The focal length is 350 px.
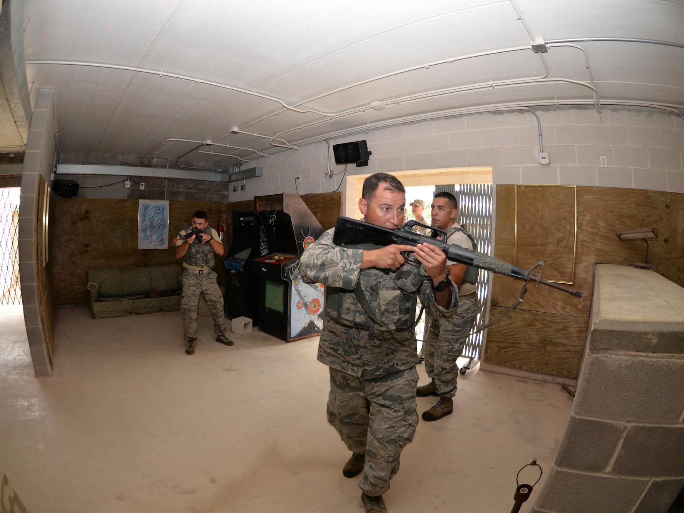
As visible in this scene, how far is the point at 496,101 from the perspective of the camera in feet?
11.6

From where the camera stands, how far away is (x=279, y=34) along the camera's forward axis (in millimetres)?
2511

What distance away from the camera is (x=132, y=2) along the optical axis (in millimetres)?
2203

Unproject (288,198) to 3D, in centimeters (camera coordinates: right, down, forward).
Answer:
(-71, -77, 468)

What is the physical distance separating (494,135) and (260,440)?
3658 mm

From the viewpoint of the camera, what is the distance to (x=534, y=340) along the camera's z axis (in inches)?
142

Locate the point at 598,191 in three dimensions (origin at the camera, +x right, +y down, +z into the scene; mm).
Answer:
(2502, -638, 3386)

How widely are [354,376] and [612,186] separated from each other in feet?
10.8

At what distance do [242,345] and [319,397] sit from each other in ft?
5.66

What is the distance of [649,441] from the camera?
1101mm

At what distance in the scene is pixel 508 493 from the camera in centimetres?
193

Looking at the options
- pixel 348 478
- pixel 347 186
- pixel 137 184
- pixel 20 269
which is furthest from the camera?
pixel 137 184

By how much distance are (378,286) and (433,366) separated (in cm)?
146

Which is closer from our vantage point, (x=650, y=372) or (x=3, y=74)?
(x=650, y=372)

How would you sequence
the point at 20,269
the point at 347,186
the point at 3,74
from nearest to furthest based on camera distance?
the point at 3,74 < the point at 20,269 < the point at 347,186

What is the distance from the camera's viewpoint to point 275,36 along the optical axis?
2.53 metres

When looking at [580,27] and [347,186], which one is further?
[347,186]

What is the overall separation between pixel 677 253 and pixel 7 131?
6313 millimetres

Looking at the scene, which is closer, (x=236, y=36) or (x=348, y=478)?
(x=348, y=478)

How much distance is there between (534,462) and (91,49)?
3.92 metres

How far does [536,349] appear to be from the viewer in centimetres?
360

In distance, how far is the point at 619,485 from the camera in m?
1.15

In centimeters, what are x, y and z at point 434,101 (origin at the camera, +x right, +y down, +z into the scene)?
(96, -161, 365)
